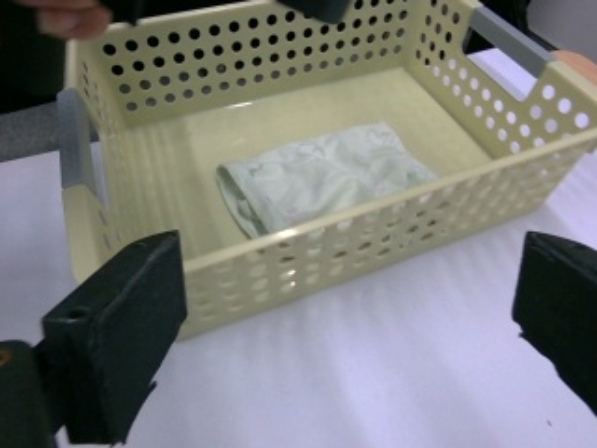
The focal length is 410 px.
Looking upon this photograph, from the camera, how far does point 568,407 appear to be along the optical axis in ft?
0.670

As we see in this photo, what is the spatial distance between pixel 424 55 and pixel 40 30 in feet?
0.971

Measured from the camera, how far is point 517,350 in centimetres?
22.4

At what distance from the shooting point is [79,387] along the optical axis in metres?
0.065

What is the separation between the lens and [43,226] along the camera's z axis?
0.934 ft

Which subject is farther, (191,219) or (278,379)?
(191,219)

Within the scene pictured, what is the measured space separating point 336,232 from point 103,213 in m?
0.116

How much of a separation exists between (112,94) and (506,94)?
29.0 centimetres

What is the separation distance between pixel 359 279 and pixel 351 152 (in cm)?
9.3

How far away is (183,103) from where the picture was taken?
0.336 m

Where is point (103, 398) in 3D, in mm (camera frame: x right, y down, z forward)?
(-31, 28, 66)

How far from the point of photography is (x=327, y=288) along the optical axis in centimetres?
25.0

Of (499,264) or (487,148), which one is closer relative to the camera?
(499,264)

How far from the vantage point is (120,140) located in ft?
0.997

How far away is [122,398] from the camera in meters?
0.070

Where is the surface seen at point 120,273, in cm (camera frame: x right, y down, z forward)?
(-3.3, 0.9, 7.6)

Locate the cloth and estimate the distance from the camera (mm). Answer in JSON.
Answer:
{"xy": [319, 176], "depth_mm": 269}

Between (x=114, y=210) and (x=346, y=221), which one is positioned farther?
(x=114, y=210)
